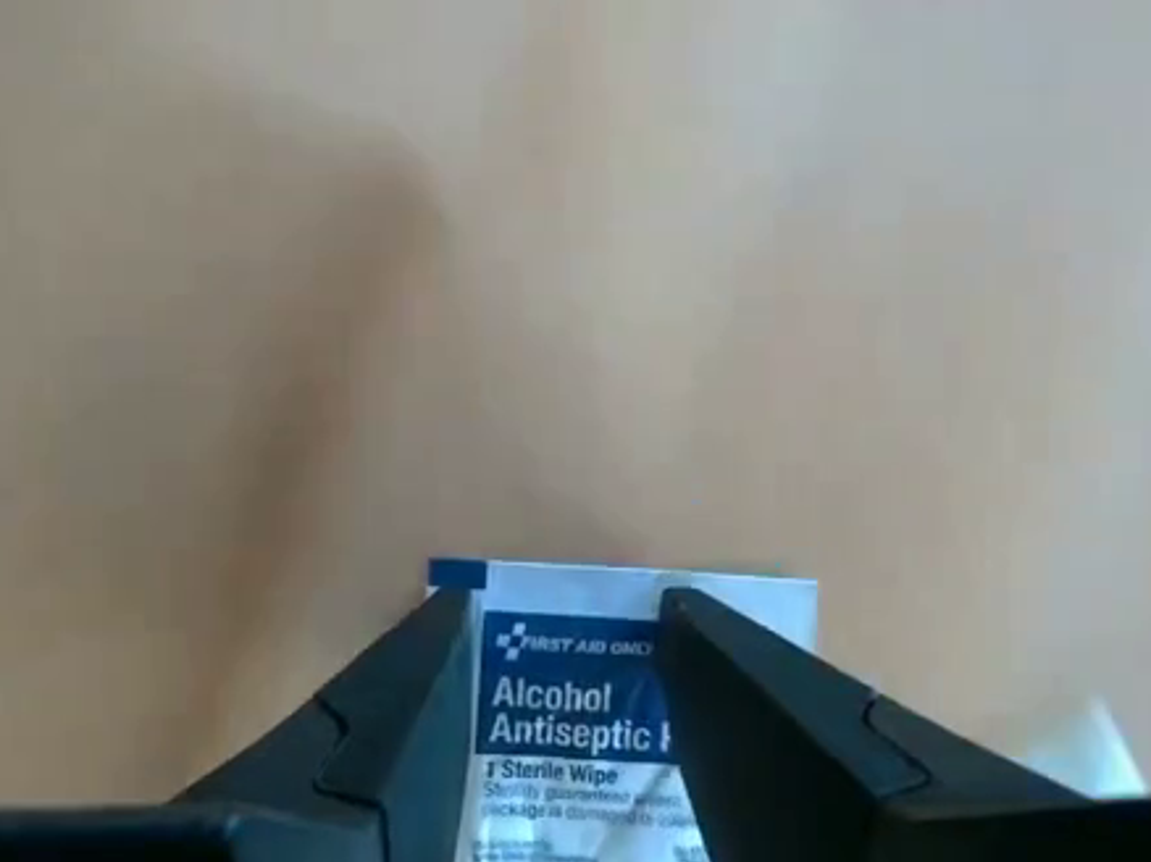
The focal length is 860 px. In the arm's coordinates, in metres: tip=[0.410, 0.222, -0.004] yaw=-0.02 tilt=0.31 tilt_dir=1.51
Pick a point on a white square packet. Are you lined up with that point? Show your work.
White square packet: pixel (574, 724)
Going straight down, the gripper lands at: (580, 619)
Offset right in the picture ≈ -0.001 m
Offset up in the picture ≈ -0.012 m
Picture right, in the arm's axes = (cos(yaw), sin(yaw)) = (cos(-0.02), sin(-0.02)) = (1.000, -0.020)
Picture up, in the arm's axes = (-sin(yaw), cos(yaw)) = (0.020, 1.000)
Move = offset right · picture right + offset up · picture up = -0.001 · (1.000, -0.020) + (-0.012) · (0.020, 1.000) = (-0.001, -0.012) m
Target = tip + move = (0.410, 0.222) + (-0.001, -0.012) = (0.409, 0.210) m
Distance to move = √((-0.001)² + (-0.012)²) = 0.012 m
Lined up (within 0.02 m)? 0.012 < 0.02, so yes
